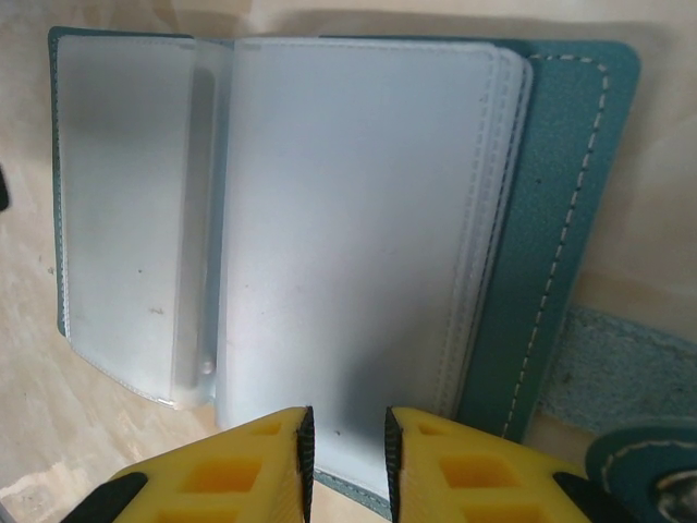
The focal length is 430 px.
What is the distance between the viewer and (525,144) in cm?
7.0

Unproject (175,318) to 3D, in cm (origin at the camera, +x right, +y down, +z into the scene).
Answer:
(-4.6, 1.4, 11.5)

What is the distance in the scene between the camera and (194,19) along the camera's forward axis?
0.371ft

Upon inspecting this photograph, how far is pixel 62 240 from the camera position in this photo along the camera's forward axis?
135 mm

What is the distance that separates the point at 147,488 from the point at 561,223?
0.244 feet

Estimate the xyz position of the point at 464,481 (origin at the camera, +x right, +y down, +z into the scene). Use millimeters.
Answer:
(19, 36, 71)

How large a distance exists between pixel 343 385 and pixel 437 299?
30 mm

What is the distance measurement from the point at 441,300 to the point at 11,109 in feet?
0.647

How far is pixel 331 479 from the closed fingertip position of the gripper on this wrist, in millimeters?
25

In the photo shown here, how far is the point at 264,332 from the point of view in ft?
0.337

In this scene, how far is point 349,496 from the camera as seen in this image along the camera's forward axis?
0.351ft

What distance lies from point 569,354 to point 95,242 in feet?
0.415

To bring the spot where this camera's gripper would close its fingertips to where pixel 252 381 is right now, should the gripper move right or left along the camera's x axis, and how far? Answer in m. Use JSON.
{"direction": "left", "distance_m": 0.025}

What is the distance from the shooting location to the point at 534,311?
7.4 cm

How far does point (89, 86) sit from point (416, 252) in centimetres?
10.1

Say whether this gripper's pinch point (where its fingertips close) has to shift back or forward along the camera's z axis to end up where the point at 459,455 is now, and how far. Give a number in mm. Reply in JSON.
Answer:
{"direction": "back", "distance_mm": 24}

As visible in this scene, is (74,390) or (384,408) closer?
(384,408)

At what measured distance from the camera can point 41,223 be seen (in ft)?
0.579

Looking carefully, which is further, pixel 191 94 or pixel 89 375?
pixel 89 375

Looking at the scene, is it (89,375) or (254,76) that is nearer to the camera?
(254,76)

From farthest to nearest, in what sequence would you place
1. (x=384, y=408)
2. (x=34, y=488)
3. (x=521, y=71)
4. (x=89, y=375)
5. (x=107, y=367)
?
1. (x=34, y=488)
2. (x=89, y=375)
3. (x=107, y=367)
4. (x=384, y=408)
5. (x=521, y=71)

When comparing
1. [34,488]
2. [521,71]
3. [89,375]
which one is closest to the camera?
[521,71]

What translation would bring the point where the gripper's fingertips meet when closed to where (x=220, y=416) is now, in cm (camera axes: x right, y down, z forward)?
(-3.6, 0.6, 2.5)

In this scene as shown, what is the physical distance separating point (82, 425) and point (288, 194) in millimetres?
162

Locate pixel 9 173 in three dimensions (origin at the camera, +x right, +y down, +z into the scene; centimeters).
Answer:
(-14.9, -4.1, 18.6)

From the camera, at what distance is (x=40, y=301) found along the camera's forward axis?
18.8cm

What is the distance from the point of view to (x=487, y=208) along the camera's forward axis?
0.073 metres
